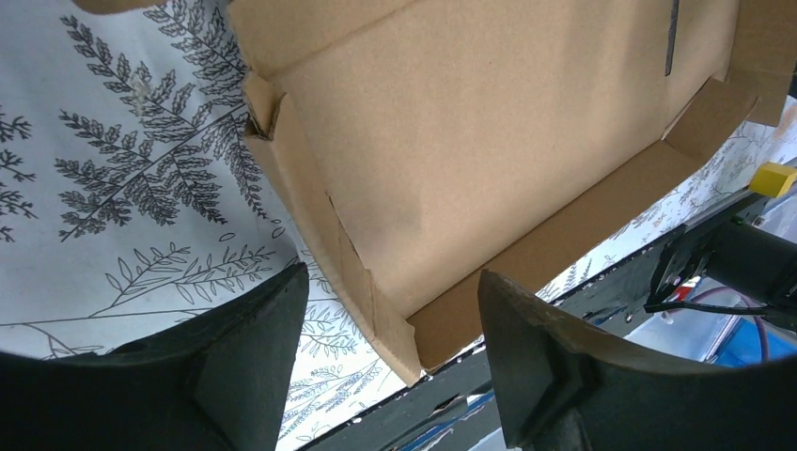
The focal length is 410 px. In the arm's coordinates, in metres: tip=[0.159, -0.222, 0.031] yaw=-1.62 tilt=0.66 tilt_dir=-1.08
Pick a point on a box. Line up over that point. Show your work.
Box: at (461, 147)
Going straight down, the gripper lands at: (368, 254)
Error right in the image ≈ 0.044 m
Error up in the image ≈ 0.037 m
Image right, in the arm's axes = (cos(yaw), sin(yaw)) = (cos(-1.62), sin(-1.62)) = (-0.049, -0.999)
Image up, in the arm's axes = (-sin(yaw), cos(yaw)) = (0.999, -0.049)
Move = error right · image right + error up · image up = 0.044 · (-0.049, -0.999) + 0.037 · (0.999, -0.049) = (0.035, -0.046) m
Target = tip + move = (0.159, -0.222) + (0.035, -0.046) = (0.194, -0.268) m
Distance to move = √(0.035² + (-0.046)²) = 0.058 m
Already lined up (within 0.02 m)? 0.058 ≥ 0.02, so no
